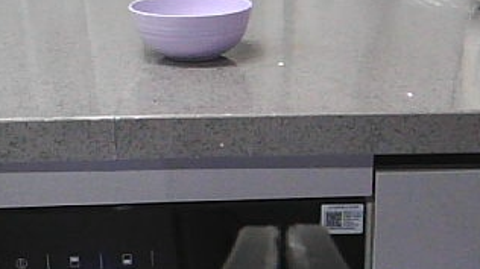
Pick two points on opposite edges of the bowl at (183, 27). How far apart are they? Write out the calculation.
Actual size: about 11.5 cm
Opposite edges: (137, 27), (246, 27)
Apparent size = 246 - 137 = 109 px
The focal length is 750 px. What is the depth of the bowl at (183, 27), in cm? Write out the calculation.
Depth = focal length * actual size / apparent size = 750 * 11.5 / 109 = 79.1 cm
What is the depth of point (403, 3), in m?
1.155
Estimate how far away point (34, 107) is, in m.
0.671
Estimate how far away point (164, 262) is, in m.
0.705
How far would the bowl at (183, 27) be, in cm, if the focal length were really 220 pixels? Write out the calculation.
Depth = focal length * actual size / apparent size = 220 * 11.5 / 109 = 23.2 cm
